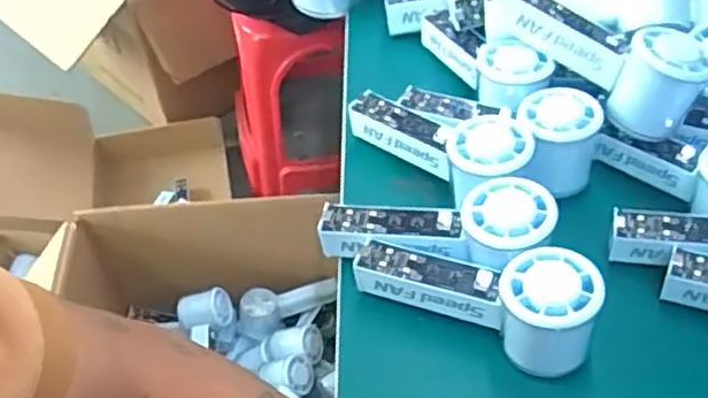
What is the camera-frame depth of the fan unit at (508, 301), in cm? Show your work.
Edge pixels: (360, 248), (585, 360)
Physical size parallel to the image plane ≈ 15.6 cm
Size in pixels = √((585 - 360)² + (360 - 248)²) = 251 px
Focal length ≈ 710 px
Distance from the camera = focal length · physical size / size in pixels = 710 · 15.6 / 251 = 44.1 cm
